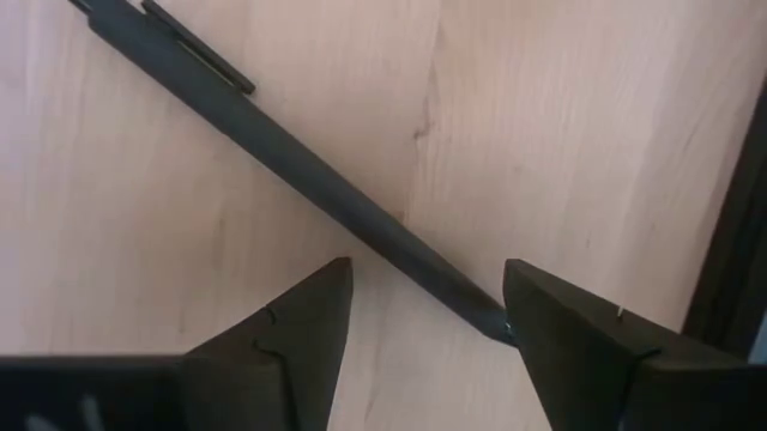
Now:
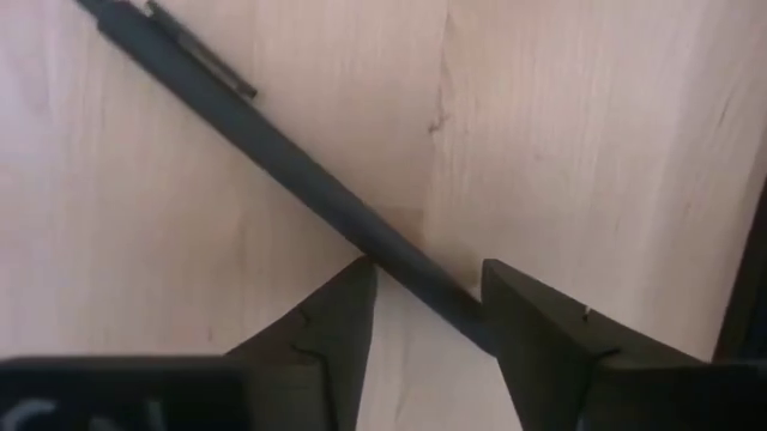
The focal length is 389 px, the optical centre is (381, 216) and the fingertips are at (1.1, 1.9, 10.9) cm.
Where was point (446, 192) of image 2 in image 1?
[427, 196]
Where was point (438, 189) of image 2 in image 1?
[419, 193]
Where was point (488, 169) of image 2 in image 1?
[469, 177]
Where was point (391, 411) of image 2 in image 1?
[362, 408]
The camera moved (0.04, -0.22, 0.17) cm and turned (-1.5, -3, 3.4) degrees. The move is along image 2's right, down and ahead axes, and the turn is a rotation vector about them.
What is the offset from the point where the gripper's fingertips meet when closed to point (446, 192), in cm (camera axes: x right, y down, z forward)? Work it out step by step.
Match in image 1: (427, 196)
Lens distortion: small, but there's too little parallax to triangulate reliably
Estimated depth ≈ 9.0 cm
Right of the camera = (x - centre x) · depth / focal length = (446 - 381) · 9.0 / 389 = 1.5 cm
Down from the camera = (y - centre y) · depth / focal length = (192 - 216) · 9.0 / 389 = -0.6 cm
Offset = (right, down, depth) - fingertips = (1.5, -0.6, 9.0) - (1.1, 1.9, 10.9) = (0.4, -2.5, -1.9) cm
If I closed now, would that point be between the fingertips? no
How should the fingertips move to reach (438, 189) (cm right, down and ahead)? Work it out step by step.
Match in image 1: (419, 193)
Lens distortion: small
With the camera's turn undone = (419, 193) rotated by (1.5, 3, -3.4) degrees = (438, 180)
Shift in y = 180 - 189 = -9 px, too small to triangulate
Estimated depth ≈ 9.0 cm
Right of the camera = (x - centre x) · depth / focal length = (438 - 381) · 9.0 / 389 = 1.3 cm
Down from the camera = (y - centre y) · depth / focal length = (189 - 216) · 9.0 / 389 = -0.6 cm
Offset = (right, down, depth) - fingertips = (1.3, -0.6, 9.0) - (1.1, 1.9, 10.9) = (0.2, -2.5, -1.9) cm
If I closed now, would that point be between the fingertips? no
